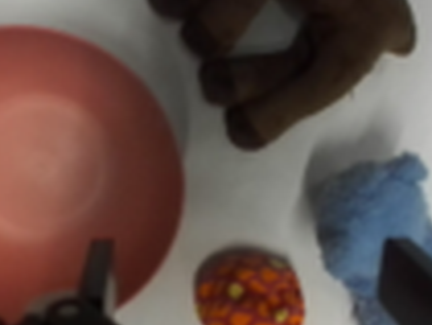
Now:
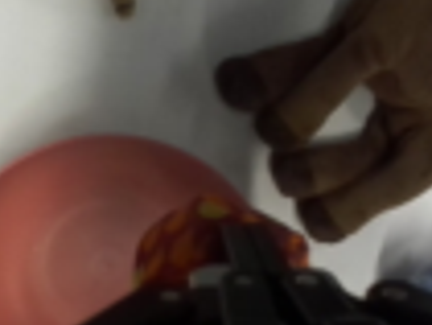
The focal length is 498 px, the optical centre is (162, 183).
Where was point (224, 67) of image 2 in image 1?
out of view
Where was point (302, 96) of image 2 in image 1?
[221, 0]
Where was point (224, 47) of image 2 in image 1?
out of view
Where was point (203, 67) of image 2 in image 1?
out of view
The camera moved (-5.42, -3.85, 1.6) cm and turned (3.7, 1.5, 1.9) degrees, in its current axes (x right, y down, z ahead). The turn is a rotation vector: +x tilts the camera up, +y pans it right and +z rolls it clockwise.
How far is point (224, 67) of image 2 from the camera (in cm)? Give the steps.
In image 1: out of view, so can't triangulate
Depth by eye ≈ 28.8 cm
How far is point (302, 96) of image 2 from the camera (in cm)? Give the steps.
In image 1: (221, 0)
Lens distortion: small
With the camera's turn undone = (221, 0) rotated by (-3.7, -1.5, -1.9) degrees = (201, 35)
Disparity in x = 201 - 302 = -101 px
Pixels from centre = 201 - 162 = 39 px
Depth = (focal length * move right - pixels from centre * move ahead) / disparity = (498 * (-5.42) - 39 * 1.6) / (-101) = (-2699.16 - 62.4) / (-101) = -2761.56 / (-101) = 27.3 cm
